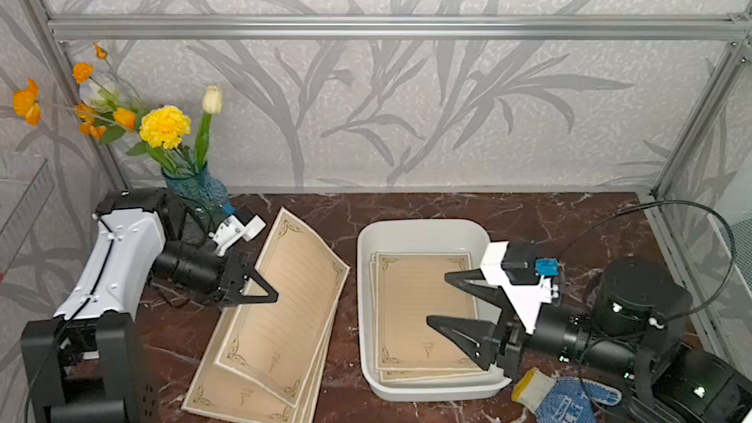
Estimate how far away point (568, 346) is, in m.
0.53
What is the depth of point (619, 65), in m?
1.05
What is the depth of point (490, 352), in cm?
54.5
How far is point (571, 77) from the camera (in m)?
1.06
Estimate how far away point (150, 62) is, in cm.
103.4
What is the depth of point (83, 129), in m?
1.04
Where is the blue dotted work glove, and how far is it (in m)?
(568, 410), 0.911 m
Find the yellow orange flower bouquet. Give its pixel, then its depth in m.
(106, 104), 1.014 m
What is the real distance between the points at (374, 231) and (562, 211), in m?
0.42
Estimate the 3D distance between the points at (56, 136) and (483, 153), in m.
0.83
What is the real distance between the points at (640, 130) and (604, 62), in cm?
19.6
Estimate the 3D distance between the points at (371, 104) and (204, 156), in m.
0.34
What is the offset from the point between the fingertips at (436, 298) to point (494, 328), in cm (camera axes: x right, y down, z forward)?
4.7, 2.1, -6.9
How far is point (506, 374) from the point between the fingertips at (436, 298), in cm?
10.5
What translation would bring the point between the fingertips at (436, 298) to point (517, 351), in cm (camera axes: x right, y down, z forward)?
6.6, 4.1, -8.1
